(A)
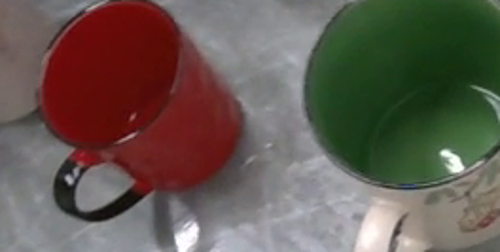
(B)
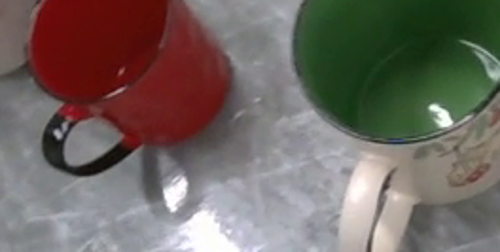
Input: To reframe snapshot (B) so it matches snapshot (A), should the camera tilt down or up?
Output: up
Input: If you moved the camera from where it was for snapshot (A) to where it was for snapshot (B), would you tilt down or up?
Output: down
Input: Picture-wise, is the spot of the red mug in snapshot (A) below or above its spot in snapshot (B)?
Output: below
